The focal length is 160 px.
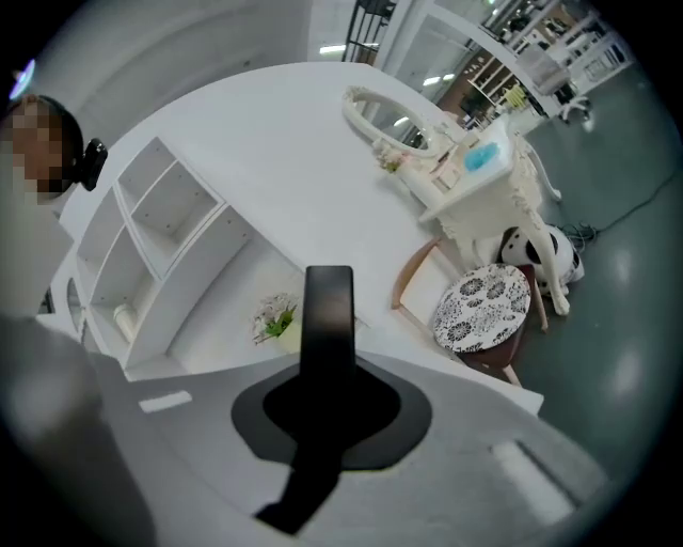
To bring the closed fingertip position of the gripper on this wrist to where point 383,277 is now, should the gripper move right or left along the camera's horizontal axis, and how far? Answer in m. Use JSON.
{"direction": "right", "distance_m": 0.203}

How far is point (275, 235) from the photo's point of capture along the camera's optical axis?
60.5cm

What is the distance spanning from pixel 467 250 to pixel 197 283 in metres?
1.11

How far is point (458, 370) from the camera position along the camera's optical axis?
14.4 cm

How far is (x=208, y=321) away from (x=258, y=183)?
61.5 centimetres

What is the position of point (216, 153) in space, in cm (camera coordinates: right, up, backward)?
(-60.0, 59.0, -57.8)

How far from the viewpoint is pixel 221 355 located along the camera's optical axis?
52.6 cm

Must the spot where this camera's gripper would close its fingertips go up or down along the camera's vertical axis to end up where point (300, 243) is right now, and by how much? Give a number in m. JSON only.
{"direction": "up", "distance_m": 0.166}

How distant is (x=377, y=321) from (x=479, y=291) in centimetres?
42.7

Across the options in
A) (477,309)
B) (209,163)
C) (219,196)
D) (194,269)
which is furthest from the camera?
(209,163)

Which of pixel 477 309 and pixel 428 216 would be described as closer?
pixel 477 309

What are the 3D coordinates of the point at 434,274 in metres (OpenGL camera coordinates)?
(0.474, -0.011, -0.707)

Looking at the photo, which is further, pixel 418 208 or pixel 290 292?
pixel 418 208

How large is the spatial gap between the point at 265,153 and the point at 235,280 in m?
0.60

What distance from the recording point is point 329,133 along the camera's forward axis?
0.70 m

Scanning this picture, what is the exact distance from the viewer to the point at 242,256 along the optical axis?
583 mm

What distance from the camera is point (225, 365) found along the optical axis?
524 mm

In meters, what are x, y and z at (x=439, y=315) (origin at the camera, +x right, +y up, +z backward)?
(0.441, -0.189, -0.612)

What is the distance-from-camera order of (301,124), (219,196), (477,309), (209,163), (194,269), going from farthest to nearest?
(301,124) > (209,163) > (477,309) > (194,269) > (219,196)

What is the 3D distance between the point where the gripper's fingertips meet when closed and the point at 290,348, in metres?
0.38

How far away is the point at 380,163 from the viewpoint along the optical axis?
59.7cm

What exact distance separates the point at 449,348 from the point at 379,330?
0.33 metres

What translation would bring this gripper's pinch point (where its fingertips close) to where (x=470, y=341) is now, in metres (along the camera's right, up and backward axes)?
(0.436, -0.171, -0.300)

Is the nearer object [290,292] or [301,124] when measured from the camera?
[290,292]

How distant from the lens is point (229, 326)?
0.55m

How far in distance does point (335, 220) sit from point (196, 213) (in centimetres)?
61.6

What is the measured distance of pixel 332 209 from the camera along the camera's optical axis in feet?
2.15
